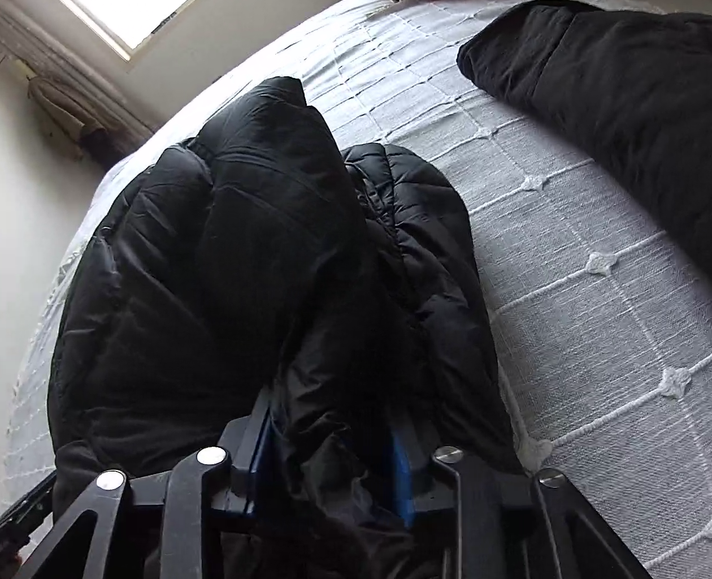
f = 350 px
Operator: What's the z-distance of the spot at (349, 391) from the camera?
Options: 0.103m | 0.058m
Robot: 0.103m
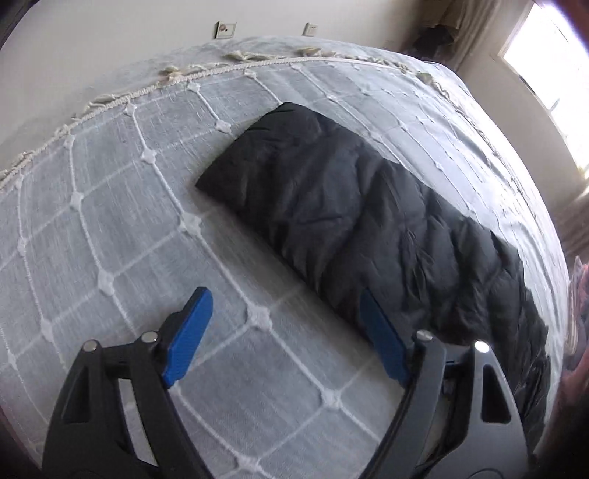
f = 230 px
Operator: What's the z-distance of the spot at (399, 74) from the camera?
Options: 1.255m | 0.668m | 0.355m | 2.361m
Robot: 0.355m
